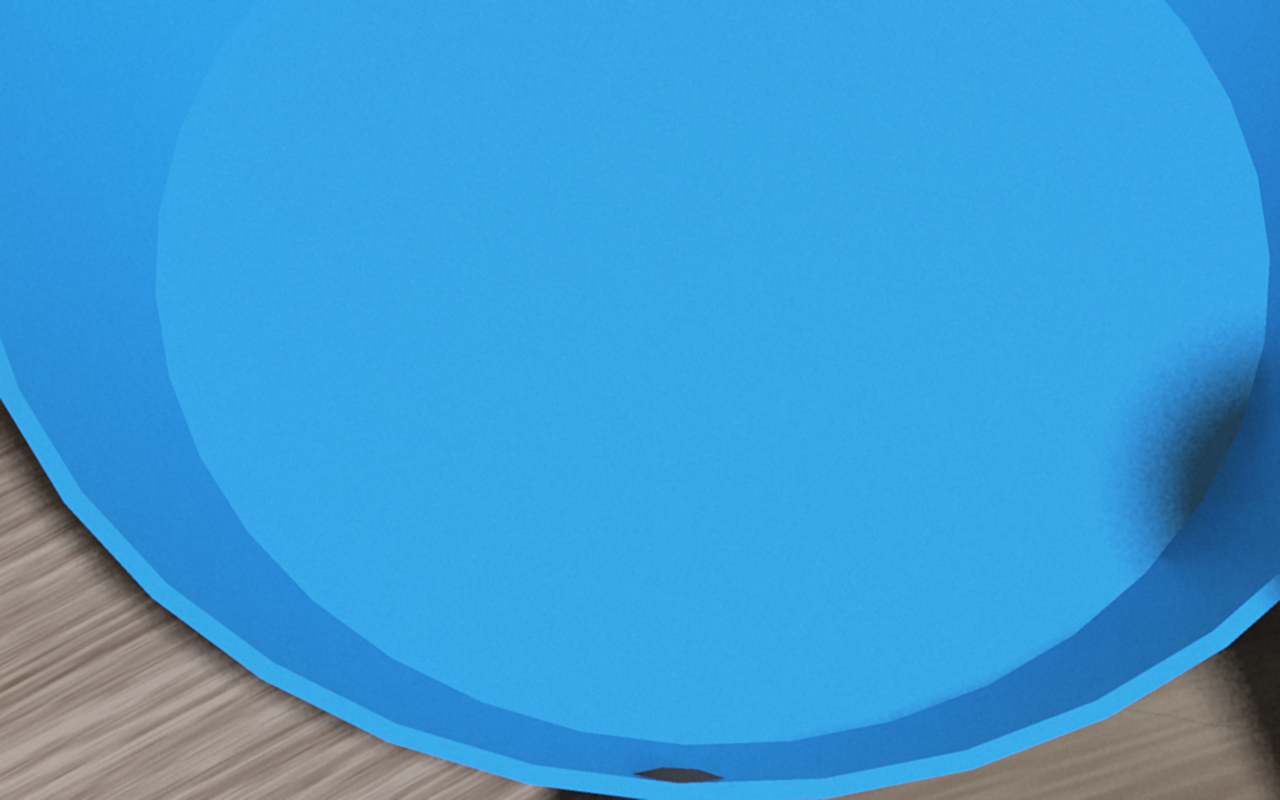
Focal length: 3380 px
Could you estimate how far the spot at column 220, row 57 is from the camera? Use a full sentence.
The scene depth at the spot at column 220, row 57 is 58.5 centimeters.

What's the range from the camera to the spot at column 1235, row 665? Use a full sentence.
The z-distance from the camera to the spot at column 1235, row 665 is 53.0 centimeters.

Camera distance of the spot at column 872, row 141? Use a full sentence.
Measured from the camera, the spot at column 872, row 141 is 57.5 centimeters away.

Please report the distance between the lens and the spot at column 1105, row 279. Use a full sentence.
Looking through the camera, the spot at column 1105, row 279 is about 56.1 centimeters away.

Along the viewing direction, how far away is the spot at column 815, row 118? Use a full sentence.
In this image, the depth of the spot at column 815, row 118 is roughly 57.7 centimeters.

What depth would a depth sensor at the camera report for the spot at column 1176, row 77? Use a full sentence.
The distance between the lens and the spot at column 1176, row 77 is 58.1 centimeters.

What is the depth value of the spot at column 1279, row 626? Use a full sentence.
The spot at column 1279, row 626 has a depth from the camera of 53.4 centimeters.

